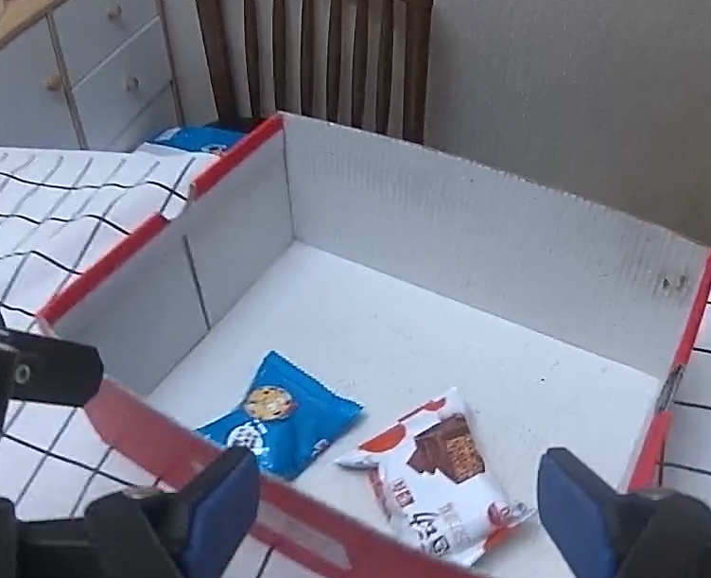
> distance from camera to the spot at x=486, y=280? Give it in cm.
43.1
> Could you figure out which of the spot at x=460, y=482 and the spot at x=440, y=33 is farther away?
spot at x=440, y=33
> Depth reading at the spot at x=426, y=476? Give it in cm.
33.5
> Find the depth of the spot at x=151, y=13. Give it in cm.
115.3
> Nearer to camera: the spot at x=653, y=173, or the spot at x=440, y=352?
spot at x=440, y=352
> how far the spot at x=440, y=352 from the spot at x=151, y=13
Give it in cm.
98.9
